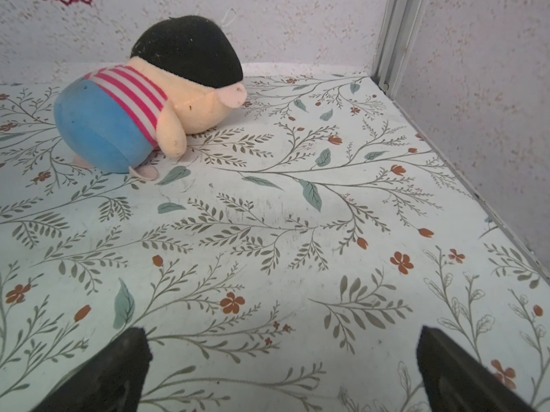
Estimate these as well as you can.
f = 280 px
The gripper tips — how far from the striped plush doll? Tell me briefly. Approximately 8.5 inches.
